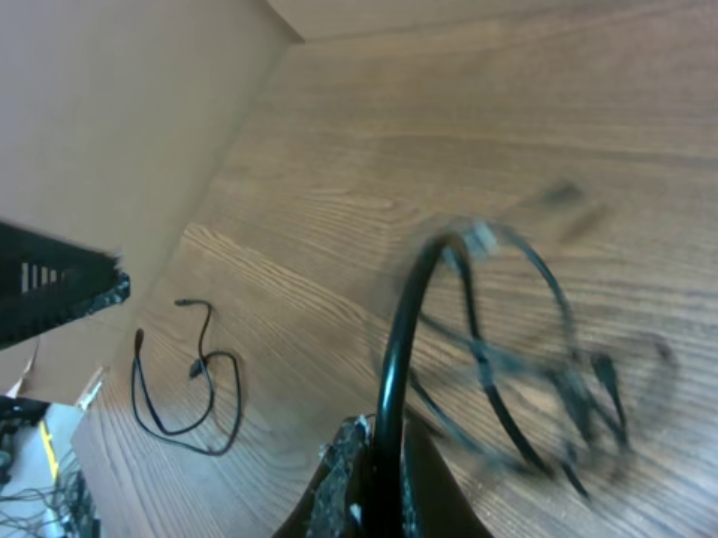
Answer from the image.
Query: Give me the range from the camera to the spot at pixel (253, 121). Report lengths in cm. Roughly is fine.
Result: Roughly 89 centimeters.
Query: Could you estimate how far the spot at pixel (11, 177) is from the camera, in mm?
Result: It's roughly 745 millimeters from the lens.
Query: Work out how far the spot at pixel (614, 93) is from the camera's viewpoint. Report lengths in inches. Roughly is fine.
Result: It's about 16 inches away.
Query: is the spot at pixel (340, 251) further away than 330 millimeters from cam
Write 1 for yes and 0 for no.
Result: 1
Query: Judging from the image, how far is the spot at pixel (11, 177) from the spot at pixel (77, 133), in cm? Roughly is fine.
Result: About 11 centimeters apart.
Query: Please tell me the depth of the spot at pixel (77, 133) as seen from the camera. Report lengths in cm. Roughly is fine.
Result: The camera is 78 centimeters from the spot at pixel (77, 133).
